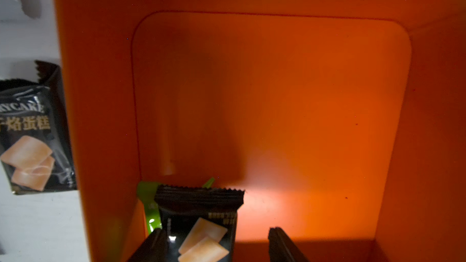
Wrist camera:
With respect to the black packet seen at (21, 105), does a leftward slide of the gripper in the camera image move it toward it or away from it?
toward it

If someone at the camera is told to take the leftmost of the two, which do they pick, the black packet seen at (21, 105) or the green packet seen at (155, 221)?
the black packet

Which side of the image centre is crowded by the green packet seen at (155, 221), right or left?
left

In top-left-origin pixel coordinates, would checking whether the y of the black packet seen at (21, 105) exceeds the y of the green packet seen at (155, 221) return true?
no

